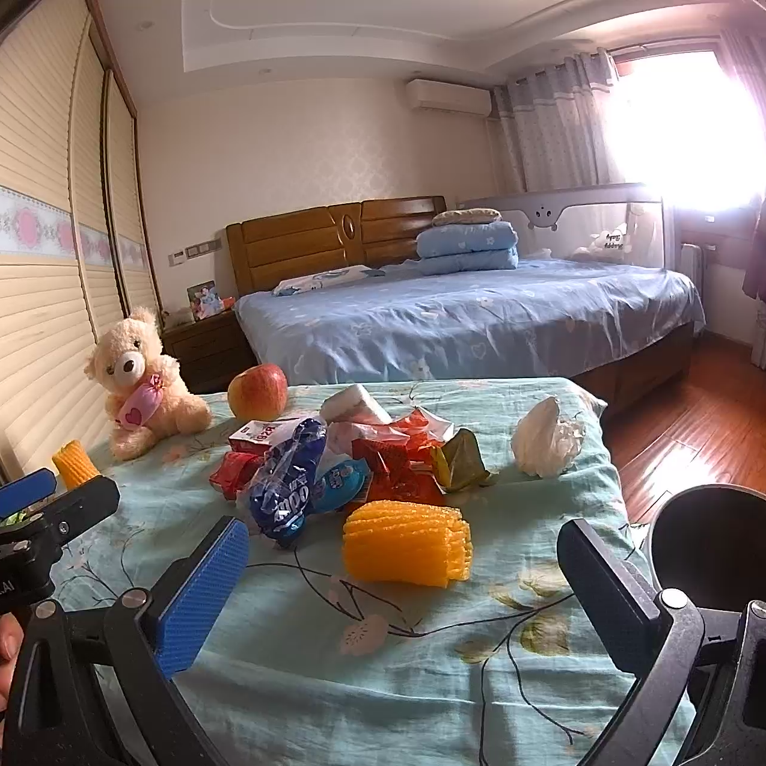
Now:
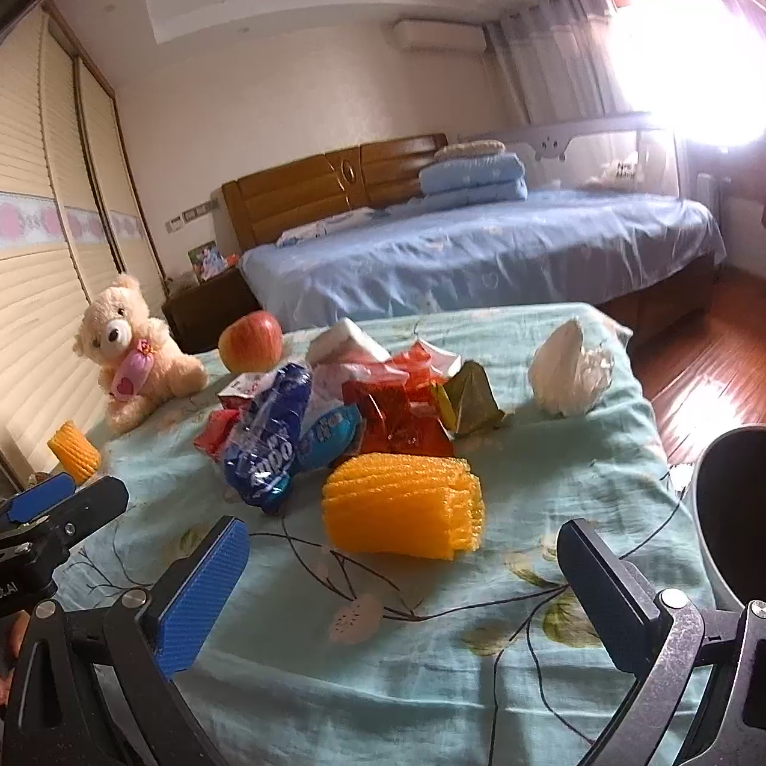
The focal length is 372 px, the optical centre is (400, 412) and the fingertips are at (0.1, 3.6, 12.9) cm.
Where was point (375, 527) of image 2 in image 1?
[386, 558]
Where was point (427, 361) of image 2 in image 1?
[425, 426]
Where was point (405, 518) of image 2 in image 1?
[412, 551]
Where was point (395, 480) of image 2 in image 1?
[404, 521]
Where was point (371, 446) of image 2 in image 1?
[377, 495]
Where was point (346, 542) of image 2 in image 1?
[360, 571]
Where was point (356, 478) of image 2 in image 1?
[372, 518]
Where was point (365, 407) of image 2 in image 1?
[373, 462]
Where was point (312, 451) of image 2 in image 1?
[325, 496]
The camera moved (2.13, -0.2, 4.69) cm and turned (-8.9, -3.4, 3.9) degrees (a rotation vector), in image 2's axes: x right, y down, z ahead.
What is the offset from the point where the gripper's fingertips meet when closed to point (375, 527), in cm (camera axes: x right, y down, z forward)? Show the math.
Match in image 1: (386, 558)
Lens distortion: small
With the camera's turn undone = (386, 558) rotated by (8.9, 3.4, -3.9) degrees = (416, 495)
Parallax in x = 416 - 375 = 41 px
Pixels from centre = 416 - 400 = 16 px
Depth = (focal length * move right - pixels from centre * move ahead) / parallax = (372 * 2.13 - 16 * 4.69) / 41 = (792.36 - 75.04) / 41 = 717.32 / 41 = 17.5 cm
Right of the camera: about -1.2 cm
Down from the camera: about 5.6 cm
Offset = (right, down, depth) - fingertips = (-1.2, 5.6, 17.5) - (0.1, 3.6, 12.9) = (-1.3, 2.0, 4.6) cm
Between the fingers? no
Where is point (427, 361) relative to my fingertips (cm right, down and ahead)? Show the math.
Match in image 1: (425, 426)
Lens distortion: small
With the camera's turn undone = (425, 426) rotated by (8.9, 3.4, -3.9) degrees = (446, 365)
Parallax in x = 446 - 427 = 19 px
Pixels from centre = 446 - 400 = 46 px
Depth = (focal length * move right - pixels from centre * move ahead) / parallax = (372 * 2.13 - 46 * 4.69) / 19 = (792.36 - 215.74) / 19 = 576.62 / 19 = 30.3 cm
Right of the camera = (x - centre x) * depth / focal length = (427 - 400) * 30.3 / 372 = 2.2 cm
Down from the camera = (y - centre y) * depth / focal length = (361 - 412) * 30.3 / 372 = -4.2 cm
Offset = (right, down, depth) - fingertips = (2.2, -4.2, 30.3) - (0.1, 3.6, 12.9) = (2.1, -7.8, 17.4) cm
Between the fingers? no
